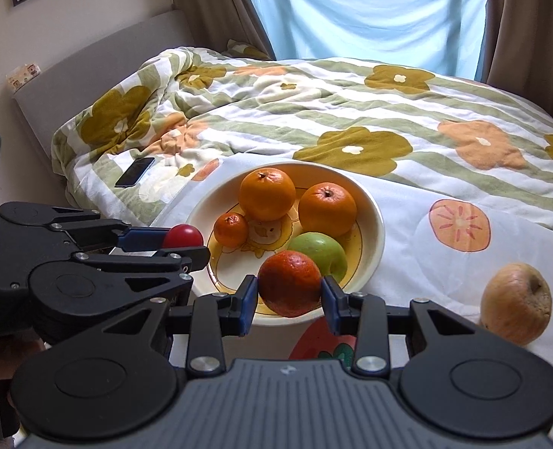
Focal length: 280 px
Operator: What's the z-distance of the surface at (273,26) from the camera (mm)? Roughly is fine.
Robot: 1352
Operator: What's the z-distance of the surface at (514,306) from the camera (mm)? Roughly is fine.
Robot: 151
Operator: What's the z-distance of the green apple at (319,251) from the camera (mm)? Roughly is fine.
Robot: 222
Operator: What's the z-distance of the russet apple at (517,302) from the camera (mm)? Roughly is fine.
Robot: 151
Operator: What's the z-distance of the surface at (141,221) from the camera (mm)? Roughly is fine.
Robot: 638
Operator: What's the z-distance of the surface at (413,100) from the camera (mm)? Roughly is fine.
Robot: 823
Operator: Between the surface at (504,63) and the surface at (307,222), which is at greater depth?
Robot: surface at (504,63)
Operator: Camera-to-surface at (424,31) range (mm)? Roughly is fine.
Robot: 1032
